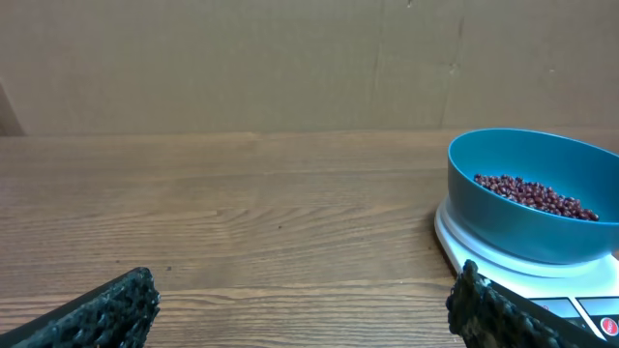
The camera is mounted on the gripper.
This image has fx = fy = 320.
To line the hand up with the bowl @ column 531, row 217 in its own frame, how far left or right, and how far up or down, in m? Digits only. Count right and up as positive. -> [0.167, -0.061]
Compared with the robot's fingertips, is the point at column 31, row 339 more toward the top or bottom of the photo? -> bottom
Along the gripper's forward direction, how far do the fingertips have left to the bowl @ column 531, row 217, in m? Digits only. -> 0.127
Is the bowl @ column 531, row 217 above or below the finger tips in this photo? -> above
